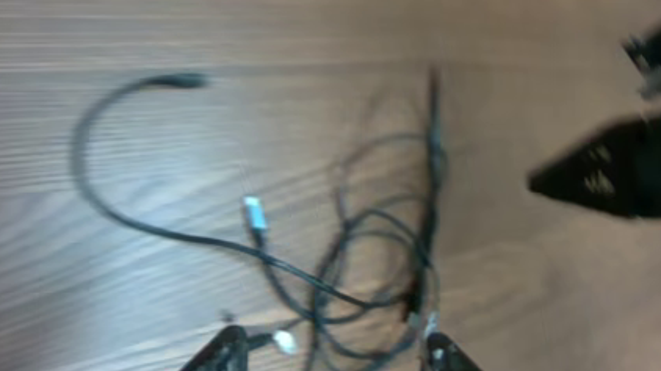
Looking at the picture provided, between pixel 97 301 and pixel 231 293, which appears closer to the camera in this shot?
pixel 97 301

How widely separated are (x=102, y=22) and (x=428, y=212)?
0.34m

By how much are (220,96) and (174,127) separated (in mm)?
49

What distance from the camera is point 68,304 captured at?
35.8cm

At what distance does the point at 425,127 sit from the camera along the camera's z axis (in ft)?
1.78

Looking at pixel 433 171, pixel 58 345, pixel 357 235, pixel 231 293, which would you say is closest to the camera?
pixel 58 345

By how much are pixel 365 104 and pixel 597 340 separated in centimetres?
41.7

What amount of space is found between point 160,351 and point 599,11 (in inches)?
29.63

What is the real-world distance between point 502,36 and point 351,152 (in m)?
0.28

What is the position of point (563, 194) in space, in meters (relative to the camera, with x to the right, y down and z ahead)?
(0.165, 0.007, 0.356)

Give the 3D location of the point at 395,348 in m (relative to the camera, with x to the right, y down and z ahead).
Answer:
(0.061, 0.153, 0.480)

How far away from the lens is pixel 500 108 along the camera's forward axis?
60.6 centimetres

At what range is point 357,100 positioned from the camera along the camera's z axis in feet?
1.66

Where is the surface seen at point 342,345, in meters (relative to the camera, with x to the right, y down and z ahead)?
(0.011, 0.141, 0.454)

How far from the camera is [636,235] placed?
699mm

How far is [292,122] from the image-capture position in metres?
0.47

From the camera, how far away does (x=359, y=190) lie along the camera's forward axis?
48.9cm

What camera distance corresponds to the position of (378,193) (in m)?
0.50

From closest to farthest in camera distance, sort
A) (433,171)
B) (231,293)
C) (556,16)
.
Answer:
(231,293)
(433,171)
(556,16)

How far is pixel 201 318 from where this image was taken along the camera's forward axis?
399 millimetres

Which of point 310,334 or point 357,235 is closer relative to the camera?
point 310,334

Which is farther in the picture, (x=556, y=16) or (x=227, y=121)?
(x=556, y=16)

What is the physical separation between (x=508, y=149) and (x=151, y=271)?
420mm
